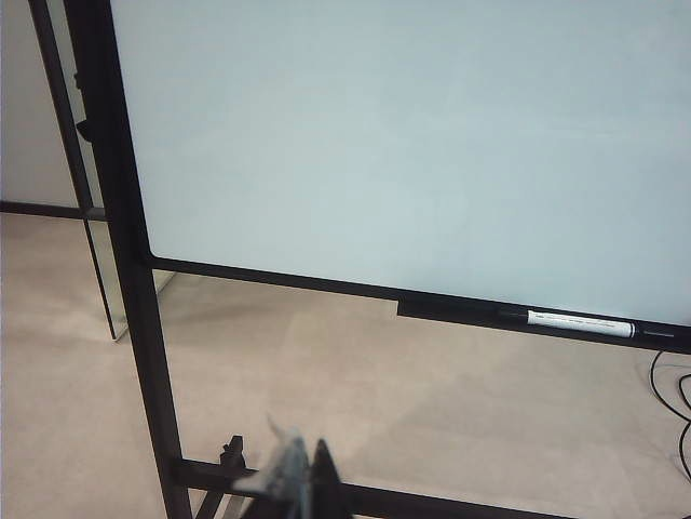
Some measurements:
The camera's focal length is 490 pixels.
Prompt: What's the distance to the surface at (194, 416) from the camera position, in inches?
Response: 50.3 in

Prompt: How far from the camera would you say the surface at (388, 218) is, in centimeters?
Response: 51.4 cm

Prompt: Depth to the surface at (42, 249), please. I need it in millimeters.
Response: 2015 mm

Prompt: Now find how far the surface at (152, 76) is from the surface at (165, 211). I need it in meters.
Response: 0.144 m

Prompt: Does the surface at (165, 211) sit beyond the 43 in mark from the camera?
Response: no

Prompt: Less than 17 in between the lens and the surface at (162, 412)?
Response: no

